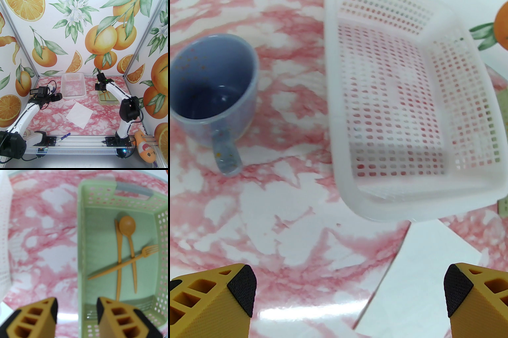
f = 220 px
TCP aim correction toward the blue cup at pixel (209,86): Left 147 millimeters and up 76 millimeters
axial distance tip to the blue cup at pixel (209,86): 168 millimeters
